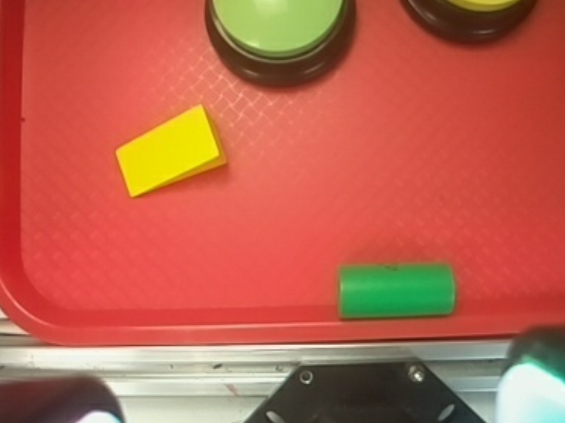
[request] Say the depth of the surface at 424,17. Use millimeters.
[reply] Its depth is about 287 millimeters.
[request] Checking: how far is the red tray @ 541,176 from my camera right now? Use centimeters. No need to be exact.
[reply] 29 centimeters.
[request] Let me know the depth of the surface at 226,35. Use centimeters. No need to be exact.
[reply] It's 27 centimeters away.
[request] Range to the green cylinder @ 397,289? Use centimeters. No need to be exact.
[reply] About 26 centimeters.
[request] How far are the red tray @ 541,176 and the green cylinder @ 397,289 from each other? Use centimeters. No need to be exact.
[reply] ~12 centimeters
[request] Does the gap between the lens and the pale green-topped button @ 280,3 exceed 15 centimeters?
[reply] Yes.
